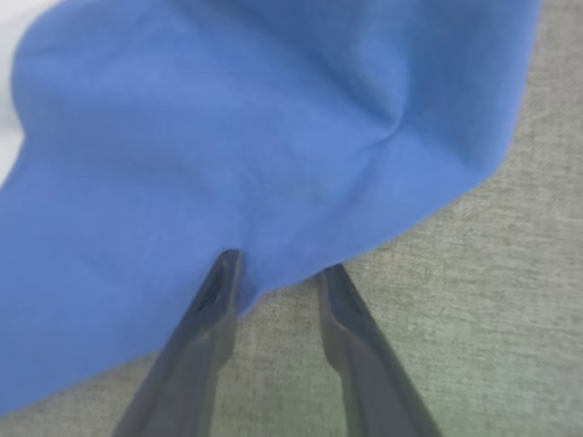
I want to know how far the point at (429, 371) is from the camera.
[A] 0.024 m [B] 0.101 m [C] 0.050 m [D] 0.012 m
B

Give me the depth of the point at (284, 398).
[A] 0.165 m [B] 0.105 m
B

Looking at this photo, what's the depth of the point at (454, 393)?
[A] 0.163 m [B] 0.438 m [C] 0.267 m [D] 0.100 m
D

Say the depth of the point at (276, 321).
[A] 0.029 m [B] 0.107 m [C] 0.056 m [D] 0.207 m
B

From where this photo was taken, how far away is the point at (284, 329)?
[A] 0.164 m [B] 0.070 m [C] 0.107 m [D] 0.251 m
C

